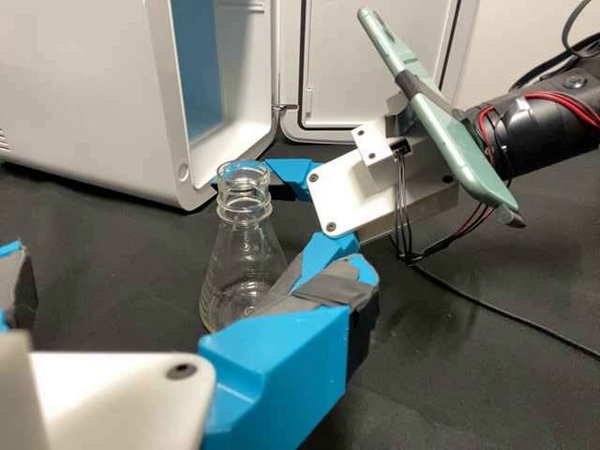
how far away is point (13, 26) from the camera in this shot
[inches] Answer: 15.6 in.
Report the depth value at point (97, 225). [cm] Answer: 44.2 cm.
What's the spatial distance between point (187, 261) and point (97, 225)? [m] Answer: 0.118 m.
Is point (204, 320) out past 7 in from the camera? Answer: Yes.
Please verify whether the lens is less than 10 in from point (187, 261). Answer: No.
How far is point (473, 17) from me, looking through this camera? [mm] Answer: 566 mm.
